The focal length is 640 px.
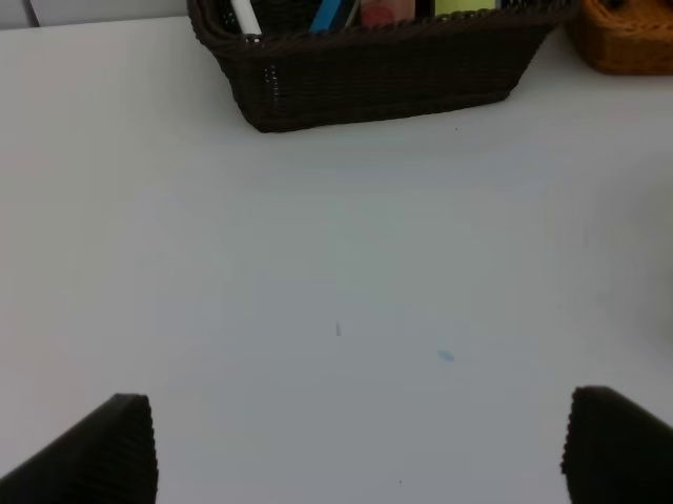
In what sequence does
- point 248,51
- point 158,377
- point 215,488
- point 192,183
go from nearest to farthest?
point 215,488 → point 158,377 → point 248,51 → point 192,183

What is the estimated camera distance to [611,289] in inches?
19.36

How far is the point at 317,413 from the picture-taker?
0.417 metres

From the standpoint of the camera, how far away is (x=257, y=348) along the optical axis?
44.8cm

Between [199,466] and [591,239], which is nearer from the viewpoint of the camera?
[199,466]

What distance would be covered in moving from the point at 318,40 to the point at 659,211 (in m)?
0.321

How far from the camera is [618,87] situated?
2.173ft

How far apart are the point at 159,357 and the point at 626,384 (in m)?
0.319

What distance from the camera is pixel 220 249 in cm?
50.5

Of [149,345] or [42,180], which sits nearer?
[149,345]

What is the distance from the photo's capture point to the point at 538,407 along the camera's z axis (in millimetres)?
425

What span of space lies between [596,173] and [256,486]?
0.400m

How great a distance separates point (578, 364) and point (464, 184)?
0.615 ft

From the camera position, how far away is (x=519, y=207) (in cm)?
54.6

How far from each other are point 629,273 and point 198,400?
1.112ft

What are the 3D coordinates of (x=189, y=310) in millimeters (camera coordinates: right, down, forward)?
(-106, 45, 467)

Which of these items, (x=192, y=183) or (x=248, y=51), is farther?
(x=192, y=183)

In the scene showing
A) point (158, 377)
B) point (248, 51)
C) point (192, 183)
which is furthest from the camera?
point (192, 183)

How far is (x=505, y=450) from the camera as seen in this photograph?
40.5 centimetres

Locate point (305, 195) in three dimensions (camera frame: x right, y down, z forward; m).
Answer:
(-0.026, -0.045, 0.547)

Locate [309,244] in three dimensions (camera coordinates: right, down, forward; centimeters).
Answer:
(-2.1, -0.3, 51.1)

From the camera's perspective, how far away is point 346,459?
39.8 cm

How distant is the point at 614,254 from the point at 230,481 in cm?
34.1
